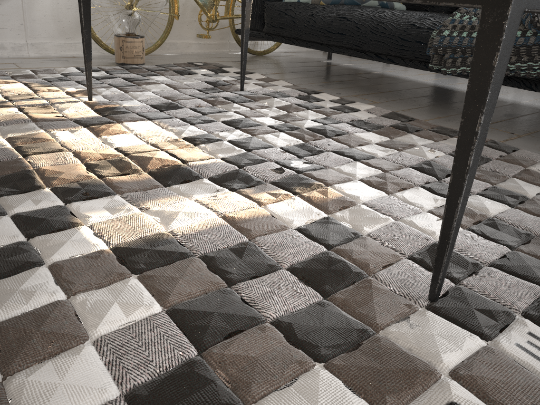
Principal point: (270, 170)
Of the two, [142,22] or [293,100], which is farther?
[142,22]

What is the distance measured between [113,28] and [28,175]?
1.70 metres

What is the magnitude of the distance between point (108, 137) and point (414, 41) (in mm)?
1366

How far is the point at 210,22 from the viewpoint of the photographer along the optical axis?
3377mm

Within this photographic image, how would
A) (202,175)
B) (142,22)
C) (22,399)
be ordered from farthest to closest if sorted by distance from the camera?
(142,22), (202,175), (22,399)

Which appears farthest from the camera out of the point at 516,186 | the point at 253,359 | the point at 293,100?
the point at 293,100

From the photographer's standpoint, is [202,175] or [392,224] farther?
[202,175]

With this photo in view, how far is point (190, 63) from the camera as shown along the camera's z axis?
275 centimetres

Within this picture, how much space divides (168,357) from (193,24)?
304 centimetres

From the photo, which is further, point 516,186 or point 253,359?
point 516,186

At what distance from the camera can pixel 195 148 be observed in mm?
1320

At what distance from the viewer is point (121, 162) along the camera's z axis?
3.82ft

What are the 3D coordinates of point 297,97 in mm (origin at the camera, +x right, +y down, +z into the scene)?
(123, -324, 2076)

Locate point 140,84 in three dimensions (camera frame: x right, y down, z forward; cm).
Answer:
(-57, -38, 206)

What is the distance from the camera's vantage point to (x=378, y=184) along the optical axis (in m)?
1.17

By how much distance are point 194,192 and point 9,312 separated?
1.57ft

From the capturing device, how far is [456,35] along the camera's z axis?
185 cm

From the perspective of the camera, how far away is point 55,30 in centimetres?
273

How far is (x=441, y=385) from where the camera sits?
54 centimetres

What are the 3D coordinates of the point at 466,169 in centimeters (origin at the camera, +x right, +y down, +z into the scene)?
(27, 0, 63)

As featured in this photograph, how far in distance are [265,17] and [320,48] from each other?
18.6 inches

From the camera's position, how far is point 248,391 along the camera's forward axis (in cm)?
52

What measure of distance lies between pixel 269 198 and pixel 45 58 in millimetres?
2198
